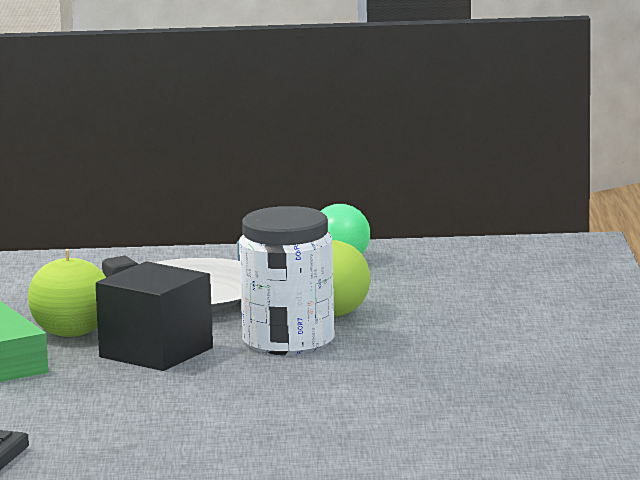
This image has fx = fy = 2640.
Prompt: I'd like to know the distance between the point at [403, 240] and the jar near [286, 280]. Answer in feet. Leave out the unit.
Response: 1.2

Prompt: Say which is more distant from the camera: the jar near [286, 280] or the point at [403, 240].
Response: point at [403, 240]

Prompt: Please determine how far apart the point at [262, 255] and the box near [154, 315] are. Answer in feet. Leave out the unit.
Response: 0.4

Prompt: What is the Euclidean distance between the point at [10, 359] and the point at [97, 297]? Answer in feet. Leave out the unit.
Response: 0.3

Prompt: What's the range from the camera to the box near [154, 315]? Answer in feet. Leave out the unit.
Response: 7.5

Prompt: How far away does the point at [287, 286] sit from the point where this was shot? Answer in feet. Leave out the unit.
Response: 7.5

